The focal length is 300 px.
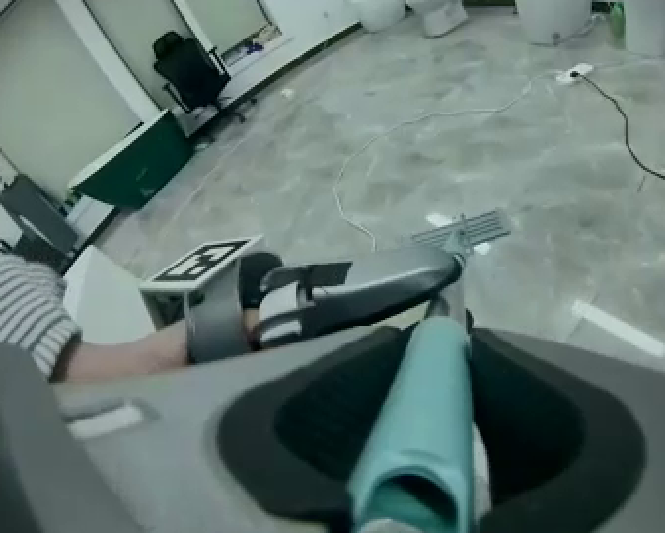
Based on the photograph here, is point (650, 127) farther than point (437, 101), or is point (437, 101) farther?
point (437, 101)

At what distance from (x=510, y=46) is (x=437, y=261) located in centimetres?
216.4

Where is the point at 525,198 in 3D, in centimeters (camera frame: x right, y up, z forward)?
(66.5, 21.3, 87.0)

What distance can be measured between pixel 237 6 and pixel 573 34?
3.540m

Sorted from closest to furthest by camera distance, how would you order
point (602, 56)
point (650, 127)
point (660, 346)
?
point (660, 346) < point (650, 127) < point (602, 56)

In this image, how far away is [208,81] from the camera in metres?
2.781

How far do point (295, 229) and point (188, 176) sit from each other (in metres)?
1.853

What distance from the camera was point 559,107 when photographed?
36.93 inches

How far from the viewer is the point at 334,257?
1236 millimetres

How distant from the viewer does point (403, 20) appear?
260.6cm

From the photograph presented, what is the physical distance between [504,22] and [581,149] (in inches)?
69.67

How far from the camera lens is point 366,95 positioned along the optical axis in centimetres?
188.6

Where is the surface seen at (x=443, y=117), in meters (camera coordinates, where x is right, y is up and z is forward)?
(0.546, 0.765, 1.333)

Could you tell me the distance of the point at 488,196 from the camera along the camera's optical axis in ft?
3.158

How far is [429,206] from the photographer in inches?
43.29

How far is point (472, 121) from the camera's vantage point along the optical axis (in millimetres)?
1201

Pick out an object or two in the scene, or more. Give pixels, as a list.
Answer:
- handle (417, 458)
